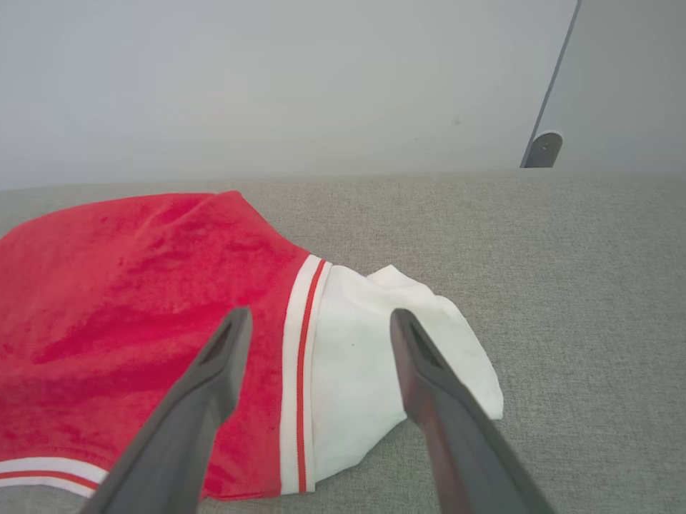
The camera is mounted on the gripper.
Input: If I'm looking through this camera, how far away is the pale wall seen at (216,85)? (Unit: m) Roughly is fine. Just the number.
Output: 0.45
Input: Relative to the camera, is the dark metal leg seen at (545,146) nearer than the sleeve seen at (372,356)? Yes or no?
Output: no
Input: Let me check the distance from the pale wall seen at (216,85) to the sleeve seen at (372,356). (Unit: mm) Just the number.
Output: 414
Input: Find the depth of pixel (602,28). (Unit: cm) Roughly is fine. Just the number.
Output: 41
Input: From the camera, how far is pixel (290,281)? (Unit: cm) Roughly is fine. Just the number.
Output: 22
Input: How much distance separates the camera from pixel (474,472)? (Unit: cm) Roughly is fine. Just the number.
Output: 6
